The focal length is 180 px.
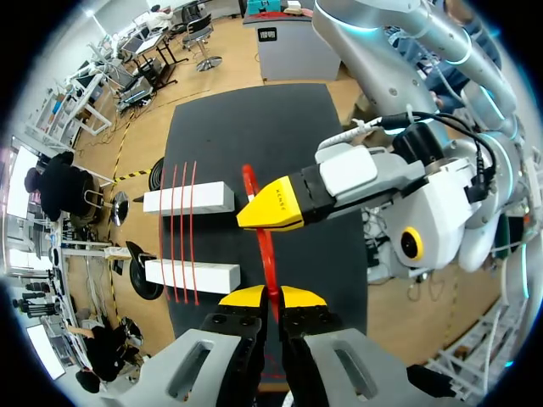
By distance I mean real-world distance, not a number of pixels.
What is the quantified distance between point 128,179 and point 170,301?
5.601ft

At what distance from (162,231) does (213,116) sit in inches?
18.91

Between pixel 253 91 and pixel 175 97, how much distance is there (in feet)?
5.74

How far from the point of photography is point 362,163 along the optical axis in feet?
0.29

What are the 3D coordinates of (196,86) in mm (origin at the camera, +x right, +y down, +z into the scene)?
(-951, -1476, 1636)

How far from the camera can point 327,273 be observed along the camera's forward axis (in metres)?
0.51

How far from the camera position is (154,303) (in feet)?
4.01

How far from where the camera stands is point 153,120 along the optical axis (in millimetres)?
1581

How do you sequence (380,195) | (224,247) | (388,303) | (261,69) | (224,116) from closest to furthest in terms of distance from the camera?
(380,195) → (224,247) → (224,116) → (388,303) → (261,69)

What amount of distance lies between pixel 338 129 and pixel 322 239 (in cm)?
40.1

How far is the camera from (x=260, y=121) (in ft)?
1.97

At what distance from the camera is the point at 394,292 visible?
1.16 m

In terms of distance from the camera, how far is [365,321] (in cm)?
46.7

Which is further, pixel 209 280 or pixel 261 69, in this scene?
pixel 261 69

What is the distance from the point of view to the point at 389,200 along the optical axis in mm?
136

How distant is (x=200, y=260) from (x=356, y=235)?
0.50 metres

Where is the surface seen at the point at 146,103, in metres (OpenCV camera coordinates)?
(-1.737, -1.434, 1.623)

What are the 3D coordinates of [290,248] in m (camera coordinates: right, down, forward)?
(0.044, 0.116, 0.522)

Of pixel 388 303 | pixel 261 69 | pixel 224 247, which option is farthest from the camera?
pixel 261 69

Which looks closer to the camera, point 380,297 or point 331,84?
point 380,297

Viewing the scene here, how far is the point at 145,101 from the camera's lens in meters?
1.62

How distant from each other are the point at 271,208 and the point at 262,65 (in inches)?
71.37

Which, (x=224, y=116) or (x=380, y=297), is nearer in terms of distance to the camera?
(x=224, y=116)
